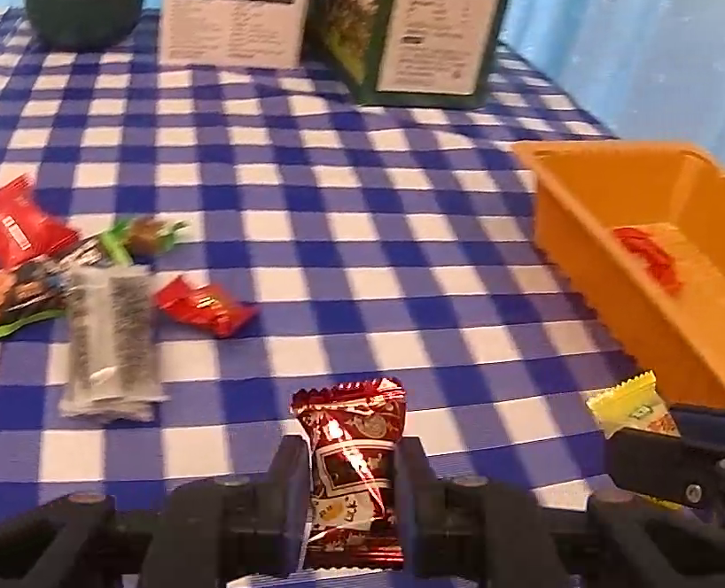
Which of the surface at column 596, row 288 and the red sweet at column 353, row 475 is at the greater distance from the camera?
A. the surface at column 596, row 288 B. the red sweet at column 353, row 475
A. the surface at column 596, row 288

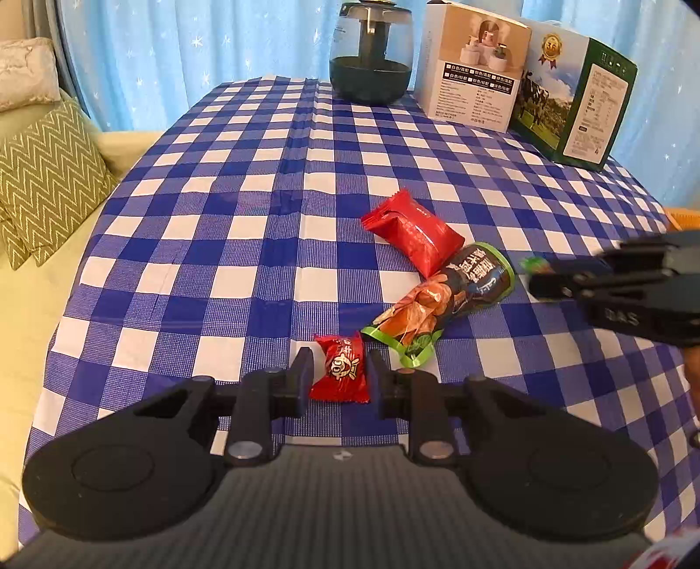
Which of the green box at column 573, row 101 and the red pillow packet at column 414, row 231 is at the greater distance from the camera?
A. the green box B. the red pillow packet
A. the green box

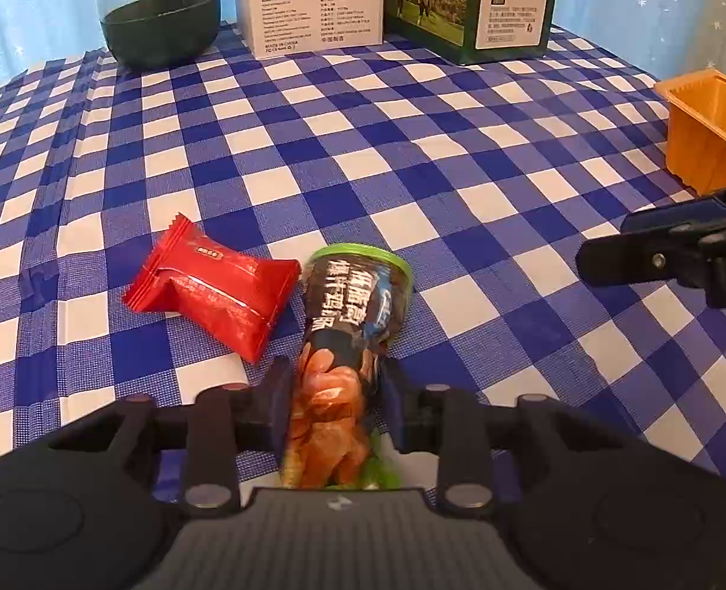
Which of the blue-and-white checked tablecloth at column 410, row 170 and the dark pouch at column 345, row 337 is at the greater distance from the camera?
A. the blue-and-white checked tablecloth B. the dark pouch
A. the blue-and-white checked tablecloth

